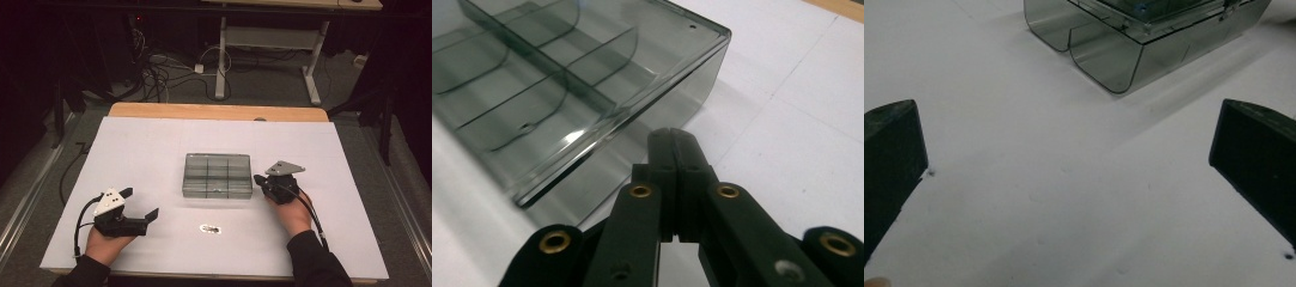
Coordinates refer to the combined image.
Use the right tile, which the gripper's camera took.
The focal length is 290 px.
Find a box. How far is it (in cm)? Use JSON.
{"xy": [1144, 28], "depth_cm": 16.3}
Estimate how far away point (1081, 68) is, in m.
0.220
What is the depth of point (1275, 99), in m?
0.214
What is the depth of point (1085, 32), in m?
0.197
